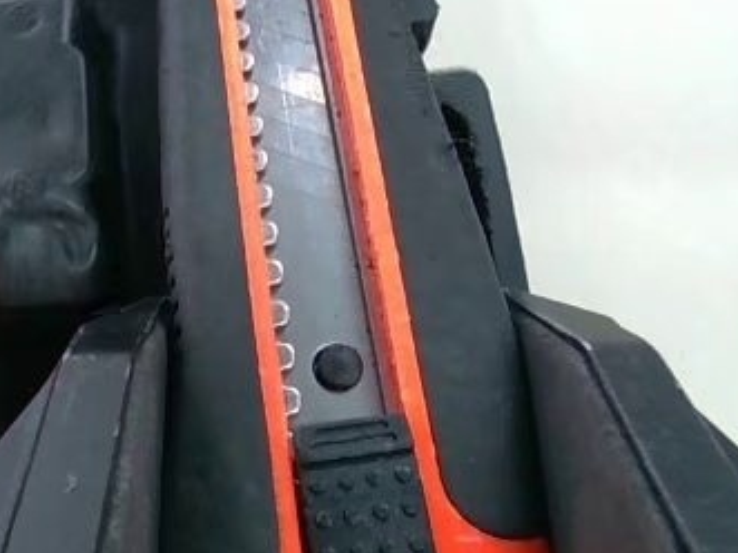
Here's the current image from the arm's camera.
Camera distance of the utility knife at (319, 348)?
90 millimeters
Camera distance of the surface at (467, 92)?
112 millimeters
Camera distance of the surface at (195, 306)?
88 millimeters
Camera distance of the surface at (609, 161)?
147 millimeters
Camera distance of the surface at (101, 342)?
79 millimeters
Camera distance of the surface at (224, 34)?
104 millimeters
